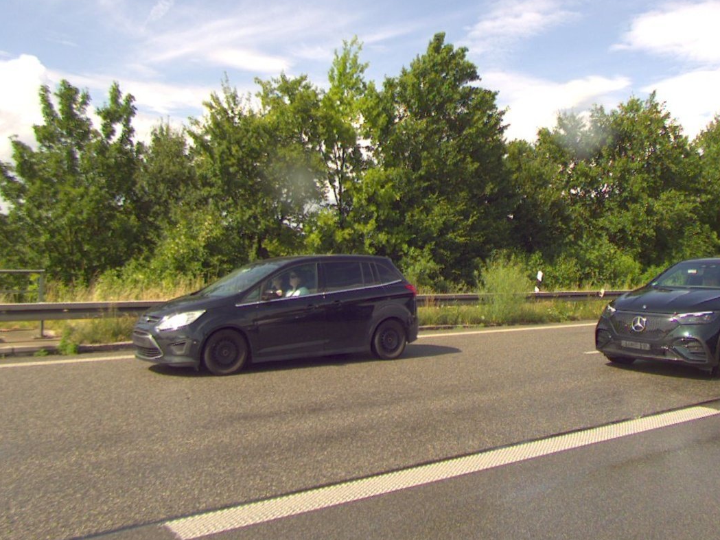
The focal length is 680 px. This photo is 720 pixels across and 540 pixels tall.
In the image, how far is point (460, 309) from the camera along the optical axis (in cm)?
1760

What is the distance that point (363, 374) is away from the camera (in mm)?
9109

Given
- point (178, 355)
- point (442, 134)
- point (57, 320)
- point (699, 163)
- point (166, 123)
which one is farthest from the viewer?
point (699, 163)

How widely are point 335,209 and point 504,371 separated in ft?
43.5

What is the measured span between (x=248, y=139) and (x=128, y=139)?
13.8ft

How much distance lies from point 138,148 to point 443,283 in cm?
992

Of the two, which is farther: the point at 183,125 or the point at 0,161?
the point at 183,125

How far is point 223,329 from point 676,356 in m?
6.08

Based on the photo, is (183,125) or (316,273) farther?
(183,125)

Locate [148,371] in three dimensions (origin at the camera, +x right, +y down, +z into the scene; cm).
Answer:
(-285, 132, 927)

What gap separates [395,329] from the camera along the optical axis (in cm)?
1068

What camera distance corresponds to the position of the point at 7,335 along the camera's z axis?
12.3 m

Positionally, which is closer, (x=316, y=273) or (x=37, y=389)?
(x=37, y=389)

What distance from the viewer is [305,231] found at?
20445mm

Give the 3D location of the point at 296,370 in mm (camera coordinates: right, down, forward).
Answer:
(-875, 1334, 9437)

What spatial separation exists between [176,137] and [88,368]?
40.6 feet

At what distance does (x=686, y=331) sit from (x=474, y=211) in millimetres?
14441

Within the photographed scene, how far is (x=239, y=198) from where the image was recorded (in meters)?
22.0

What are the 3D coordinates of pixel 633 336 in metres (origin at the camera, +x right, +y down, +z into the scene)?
(3.91, 0.91, 9.66)

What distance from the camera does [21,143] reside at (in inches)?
744

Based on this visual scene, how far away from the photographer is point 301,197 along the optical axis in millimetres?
20177

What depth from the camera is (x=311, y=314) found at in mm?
9802

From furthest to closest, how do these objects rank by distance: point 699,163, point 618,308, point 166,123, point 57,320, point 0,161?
point 699,163 → point 166,123 → point 0,161 → point 57,320 → point 618,308
